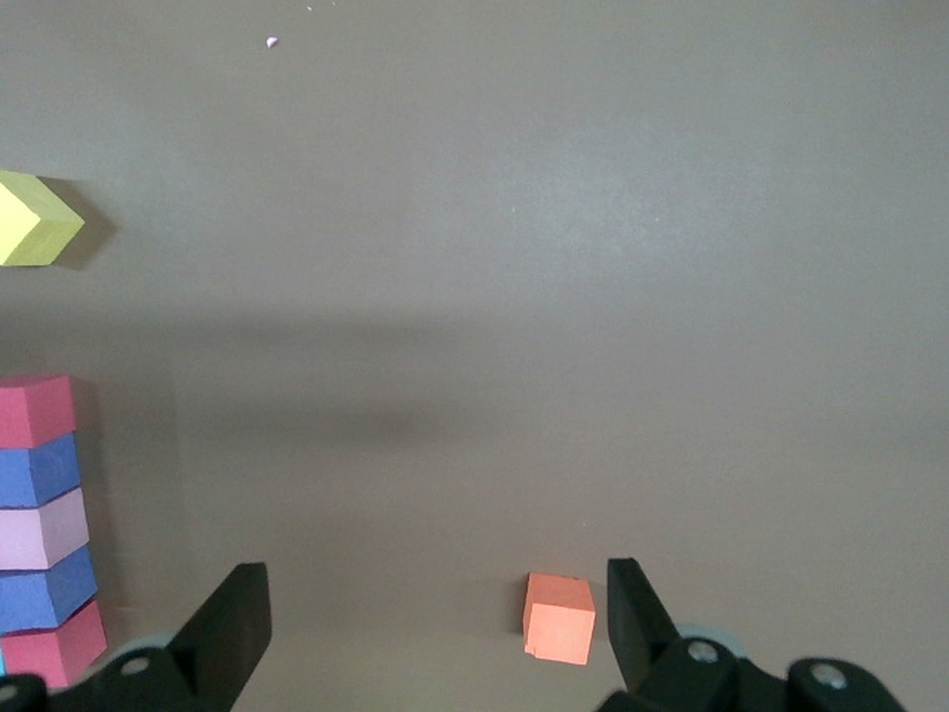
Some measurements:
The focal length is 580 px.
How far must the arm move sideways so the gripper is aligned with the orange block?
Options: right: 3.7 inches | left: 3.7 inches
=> right: 3.7 inches
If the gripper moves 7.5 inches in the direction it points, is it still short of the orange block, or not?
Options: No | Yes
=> Yes
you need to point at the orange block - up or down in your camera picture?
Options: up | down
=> down
